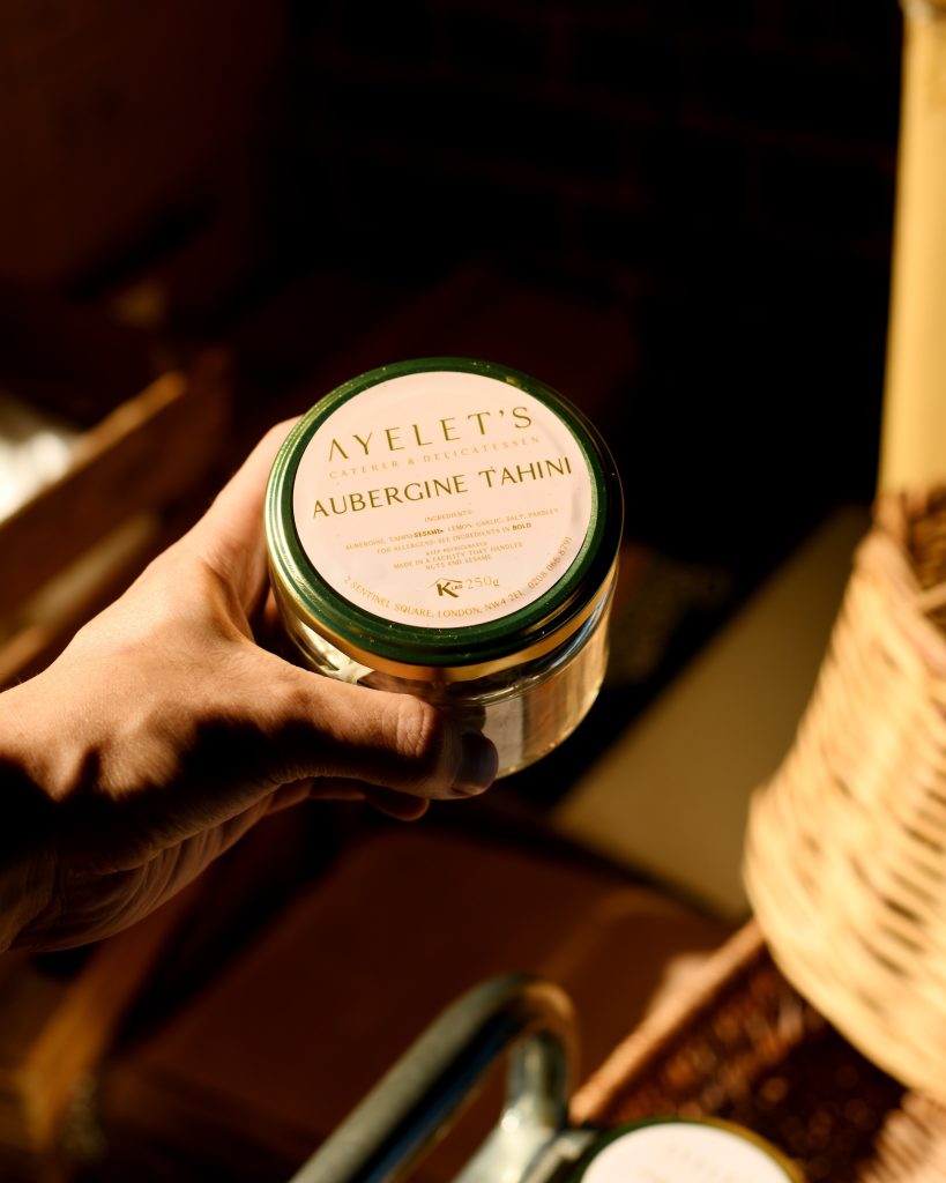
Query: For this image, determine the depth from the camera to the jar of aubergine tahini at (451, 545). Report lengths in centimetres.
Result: 44.1
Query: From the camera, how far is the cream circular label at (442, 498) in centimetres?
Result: 44.6
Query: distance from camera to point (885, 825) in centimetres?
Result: 49.3
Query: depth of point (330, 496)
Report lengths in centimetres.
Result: 45.1
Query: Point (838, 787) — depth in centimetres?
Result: 51.5
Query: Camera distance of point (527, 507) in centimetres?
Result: 44.9
